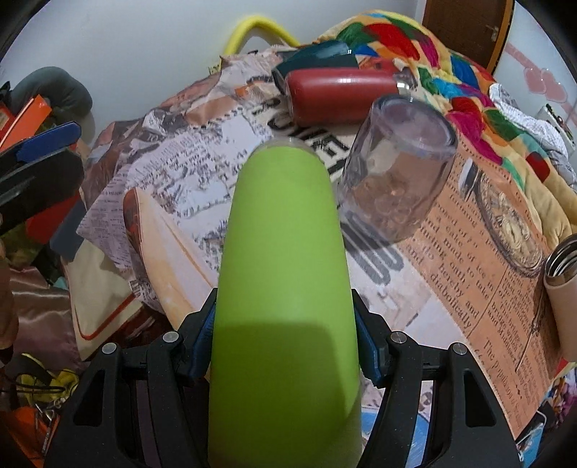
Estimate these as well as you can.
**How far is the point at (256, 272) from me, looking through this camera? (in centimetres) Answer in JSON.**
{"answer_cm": 8.5}

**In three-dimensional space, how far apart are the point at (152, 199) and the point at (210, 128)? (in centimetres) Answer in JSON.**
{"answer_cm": 10.4}

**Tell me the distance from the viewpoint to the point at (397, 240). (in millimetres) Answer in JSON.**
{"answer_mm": 149}

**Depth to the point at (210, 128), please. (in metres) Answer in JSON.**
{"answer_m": 0.224}

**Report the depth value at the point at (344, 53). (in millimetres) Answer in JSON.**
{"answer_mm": 173}

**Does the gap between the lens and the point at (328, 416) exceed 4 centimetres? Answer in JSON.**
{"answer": true}

